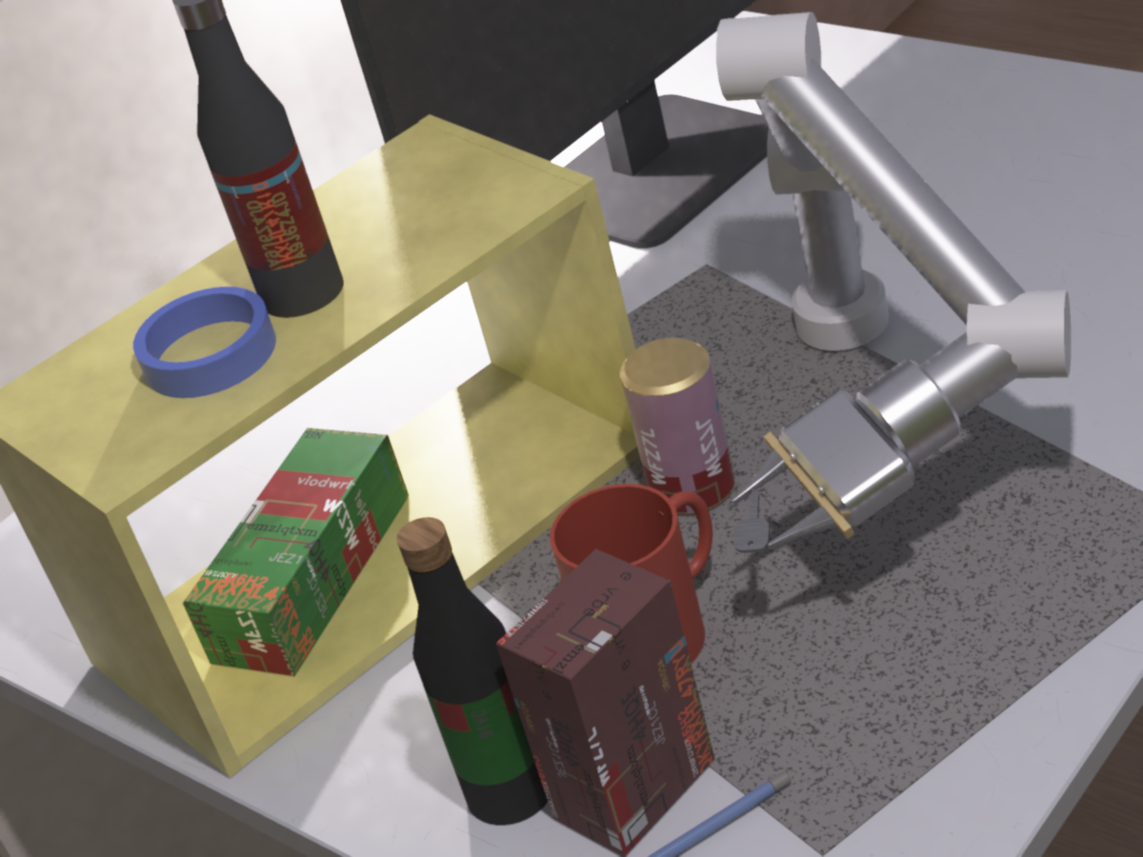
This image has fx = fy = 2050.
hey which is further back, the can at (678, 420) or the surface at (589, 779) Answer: can at (678, 420)
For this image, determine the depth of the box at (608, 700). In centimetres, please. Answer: 123
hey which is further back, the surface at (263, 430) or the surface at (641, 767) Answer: surface at (263, 430)
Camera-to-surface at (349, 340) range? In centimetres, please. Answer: 136
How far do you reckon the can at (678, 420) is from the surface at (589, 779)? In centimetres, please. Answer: 32
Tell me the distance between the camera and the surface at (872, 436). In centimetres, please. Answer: 134
